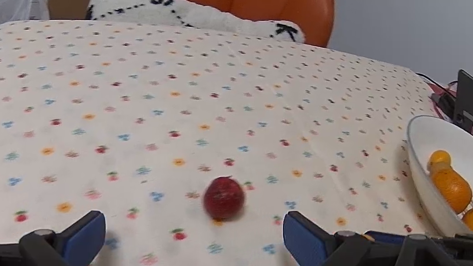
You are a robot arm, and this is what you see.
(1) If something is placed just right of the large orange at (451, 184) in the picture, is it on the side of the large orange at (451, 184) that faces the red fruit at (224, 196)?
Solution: no
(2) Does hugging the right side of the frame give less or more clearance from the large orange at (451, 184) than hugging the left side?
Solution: less
